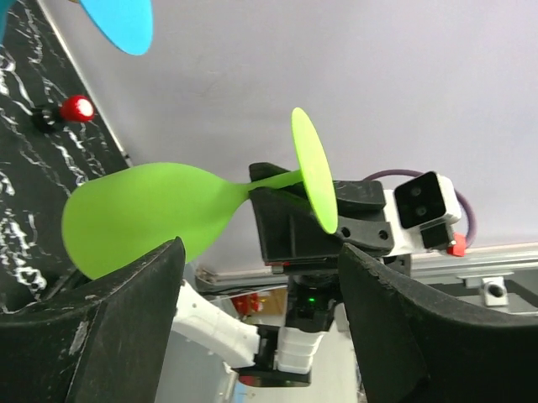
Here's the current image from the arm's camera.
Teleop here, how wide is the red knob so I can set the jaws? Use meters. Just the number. 0.042
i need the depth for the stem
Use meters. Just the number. 0.201
